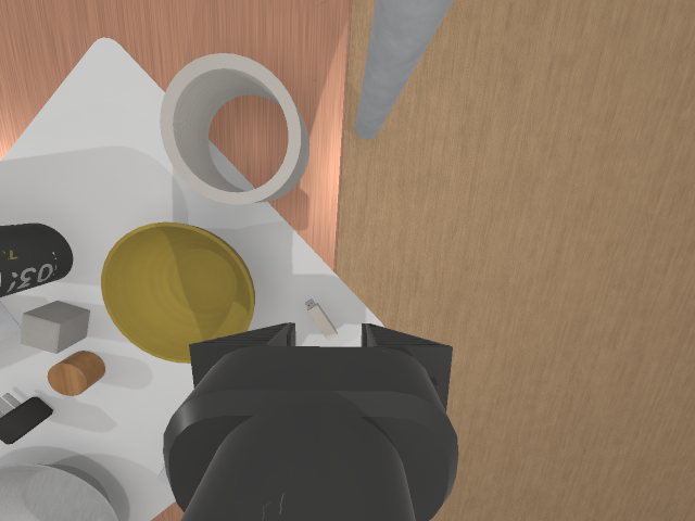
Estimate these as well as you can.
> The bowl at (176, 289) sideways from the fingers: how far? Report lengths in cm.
left: 14.7 cm
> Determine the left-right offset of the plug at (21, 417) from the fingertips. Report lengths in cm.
left: 30.2 cm
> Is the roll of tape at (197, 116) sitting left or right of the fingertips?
left
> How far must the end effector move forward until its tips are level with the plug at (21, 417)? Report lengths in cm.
7.2 cm
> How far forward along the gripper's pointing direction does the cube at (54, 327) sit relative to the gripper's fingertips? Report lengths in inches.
2.5 in
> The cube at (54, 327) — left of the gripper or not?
yep
